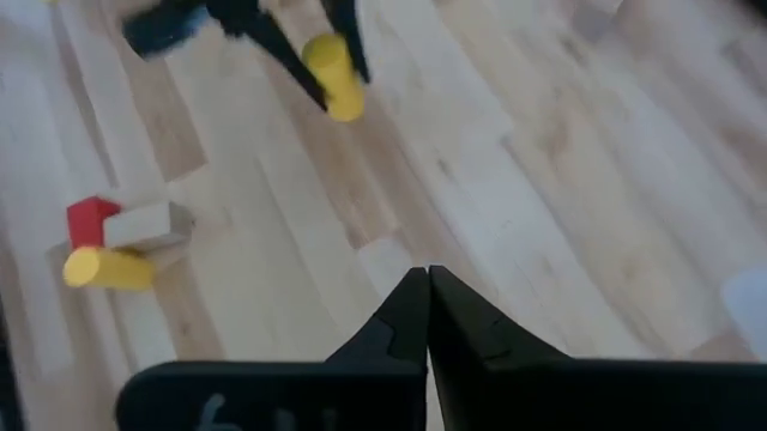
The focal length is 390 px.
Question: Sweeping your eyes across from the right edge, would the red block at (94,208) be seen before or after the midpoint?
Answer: after

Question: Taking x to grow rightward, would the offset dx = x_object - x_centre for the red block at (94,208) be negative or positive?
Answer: negative

